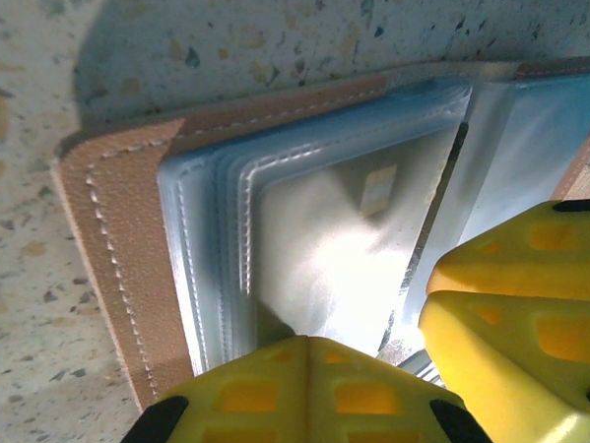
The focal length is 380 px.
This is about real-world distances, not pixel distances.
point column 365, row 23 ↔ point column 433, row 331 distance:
7 centimetres
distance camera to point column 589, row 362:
7 centimetres
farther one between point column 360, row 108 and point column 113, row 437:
Point column 113, row 437
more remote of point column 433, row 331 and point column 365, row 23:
Point column 433, row 331
